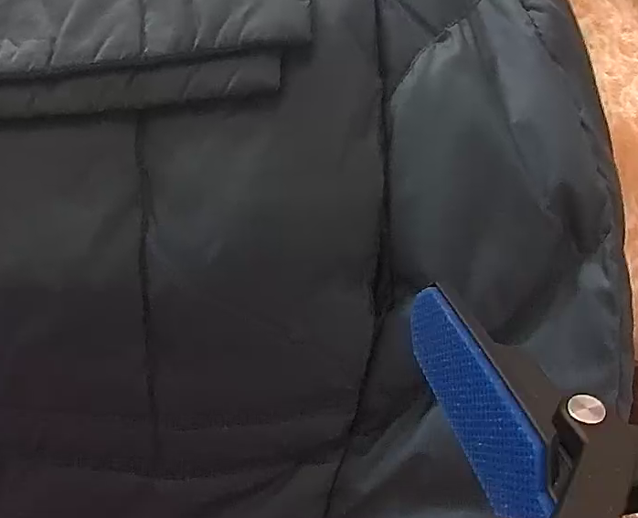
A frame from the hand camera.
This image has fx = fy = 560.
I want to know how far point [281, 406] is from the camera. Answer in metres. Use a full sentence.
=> The camera sees point [281, 406] at a depth of 0.163 m.
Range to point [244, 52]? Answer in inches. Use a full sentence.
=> The range from the camera to point [244, 52] is 5.9 in.
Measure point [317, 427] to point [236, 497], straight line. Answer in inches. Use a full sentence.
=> As the crow flies, point [317, 427] to point [236, 497] is 1.4 in.
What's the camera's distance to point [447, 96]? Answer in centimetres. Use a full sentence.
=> Point [447, 96] sits 16.3 cm from the camera.
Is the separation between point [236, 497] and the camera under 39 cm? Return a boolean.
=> true
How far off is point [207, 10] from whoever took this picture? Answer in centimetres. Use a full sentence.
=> From the viewpoint of this photo, point [207, 10] is 14.9 cm away.
